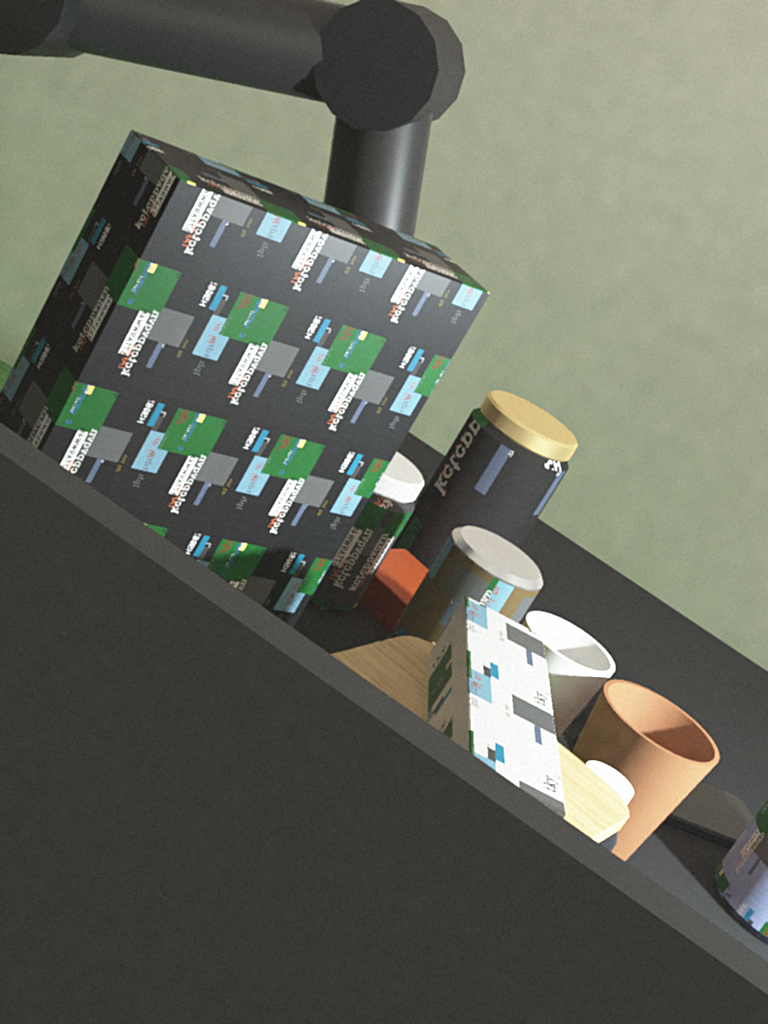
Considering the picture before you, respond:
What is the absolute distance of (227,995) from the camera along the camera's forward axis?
58.2cm

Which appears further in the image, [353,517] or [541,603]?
[541,603]

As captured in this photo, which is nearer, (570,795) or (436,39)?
(570,795)

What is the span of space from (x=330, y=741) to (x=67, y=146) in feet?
10.99

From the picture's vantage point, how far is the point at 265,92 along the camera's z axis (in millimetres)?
3633

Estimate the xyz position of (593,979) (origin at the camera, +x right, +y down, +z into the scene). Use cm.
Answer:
(6.5, 14.4, 53.9)

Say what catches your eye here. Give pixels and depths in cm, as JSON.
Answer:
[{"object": "box", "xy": [236, 363], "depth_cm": 86.7}]

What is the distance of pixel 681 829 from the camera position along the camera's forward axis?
1189 mm

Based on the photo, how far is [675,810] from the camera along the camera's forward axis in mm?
1192

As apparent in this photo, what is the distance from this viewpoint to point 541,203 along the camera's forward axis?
3.62m

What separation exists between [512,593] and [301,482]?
7.73 inches

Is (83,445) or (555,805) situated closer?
(555,805)

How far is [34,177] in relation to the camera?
375.5 centimetres

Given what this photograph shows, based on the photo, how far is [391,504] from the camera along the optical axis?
1.17m

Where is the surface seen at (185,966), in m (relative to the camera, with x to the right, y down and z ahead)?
(-0.066, 0.152, 0.585)

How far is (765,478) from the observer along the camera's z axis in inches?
146.11

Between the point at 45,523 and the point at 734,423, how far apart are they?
3234 mm

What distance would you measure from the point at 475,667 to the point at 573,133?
112.72 inches
